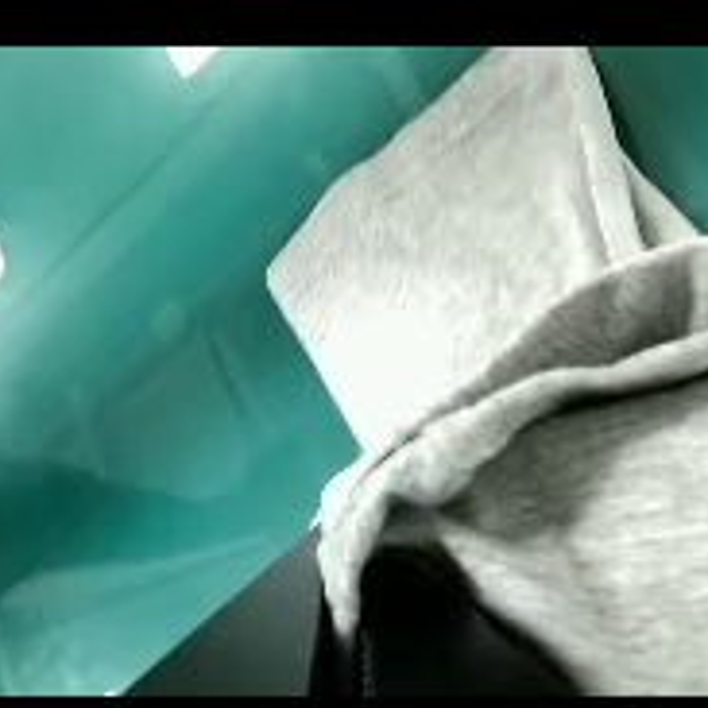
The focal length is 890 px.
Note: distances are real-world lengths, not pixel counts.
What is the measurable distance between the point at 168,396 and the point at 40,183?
0.174m

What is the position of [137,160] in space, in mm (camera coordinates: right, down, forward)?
(-121, -108, 497)

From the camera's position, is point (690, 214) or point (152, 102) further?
point (152, 102)

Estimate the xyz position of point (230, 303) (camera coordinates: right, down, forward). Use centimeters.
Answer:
(-6.2, -2.5, 44.4)

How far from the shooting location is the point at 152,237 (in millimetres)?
479

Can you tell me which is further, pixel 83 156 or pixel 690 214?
pixel 83 156

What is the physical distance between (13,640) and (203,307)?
22.0 cm

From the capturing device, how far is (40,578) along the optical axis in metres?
0.480

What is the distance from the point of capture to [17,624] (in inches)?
18.98

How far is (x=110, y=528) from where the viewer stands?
0.462 metres

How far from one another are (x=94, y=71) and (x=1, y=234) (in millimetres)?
114

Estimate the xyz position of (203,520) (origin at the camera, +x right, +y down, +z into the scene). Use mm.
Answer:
(-75, 82, 431)

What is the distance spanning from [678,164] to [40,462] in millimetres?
361

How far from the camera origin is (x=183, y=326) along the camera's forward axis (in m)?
0.457

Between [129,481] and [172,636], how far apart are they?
0.084m

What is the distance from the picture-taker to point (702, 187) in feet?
1.119

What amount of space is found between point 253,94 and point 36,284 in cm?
17.5

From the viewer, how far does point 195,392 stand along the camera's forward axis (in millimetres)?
447

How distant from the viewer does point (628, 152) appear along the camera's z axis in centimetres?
35.6

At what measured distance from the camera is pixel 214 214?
0.459 metres
